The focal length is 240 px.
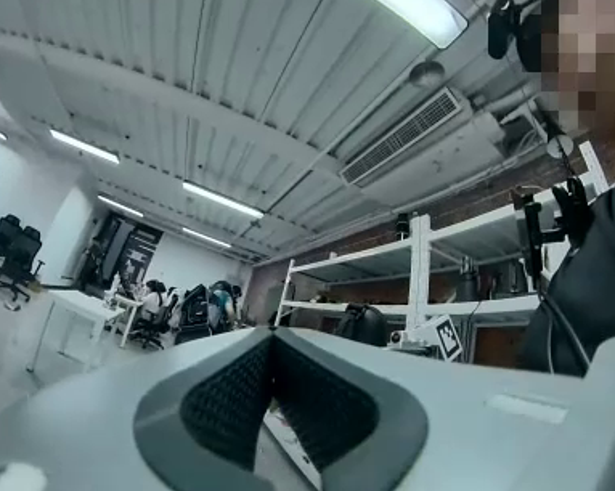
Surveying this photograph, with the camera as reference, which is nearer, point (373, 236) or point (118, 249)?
point (373, 236)

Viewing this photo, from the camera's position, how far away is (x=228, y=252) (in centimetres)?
539.8

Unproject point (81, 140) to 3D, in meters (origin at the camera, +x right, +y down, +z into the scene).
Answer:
(-3.040, -1.341, 2.221)

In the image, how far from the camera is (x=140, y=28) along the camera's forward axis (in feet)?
3.856

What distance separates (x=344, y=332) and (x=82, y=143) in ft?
12.671

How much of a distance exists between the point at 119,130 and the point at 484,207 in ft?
14.335

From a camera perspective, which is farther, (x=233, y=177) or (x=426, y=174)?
(x=233, y=177)

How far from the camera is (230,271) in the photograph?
534.3cm

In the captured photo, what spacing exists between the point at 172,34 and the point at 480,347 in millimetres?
3212

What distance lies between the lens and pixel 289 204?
3.758 metres

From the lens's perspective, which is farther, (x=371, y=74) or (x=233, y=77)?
(x=233, y=77)

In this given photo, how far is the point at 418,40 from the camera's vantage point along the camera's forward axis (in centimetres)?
116.5

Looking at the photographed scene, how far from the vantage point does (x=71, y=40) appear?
1.152 metres

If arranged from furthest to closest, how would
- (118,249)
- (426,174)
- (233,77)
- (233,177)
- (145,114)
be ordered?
(118,249) → (233,177) → (145,114) → (426,174) → (233,77)

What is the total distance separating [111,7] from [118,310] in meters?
2.904

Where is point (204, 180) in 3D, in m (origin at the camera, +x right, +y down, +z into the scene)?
(-1.621, -1.014, 3.509)

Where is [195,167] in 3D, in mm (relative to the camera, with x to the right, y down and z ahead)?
(-1635, -1121, 3164)

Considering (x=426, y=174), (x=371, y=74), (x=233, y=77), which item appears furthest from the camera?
(x=426, y=174)

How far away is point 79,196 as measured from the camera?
151.77 inches

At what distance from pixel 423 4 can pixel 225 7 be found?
1.241 m

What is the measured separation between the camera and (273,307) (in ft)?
12.286

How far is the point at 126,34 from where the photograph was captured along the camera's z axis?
3.975 ft

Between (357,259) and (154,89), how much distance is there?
7.979 feet
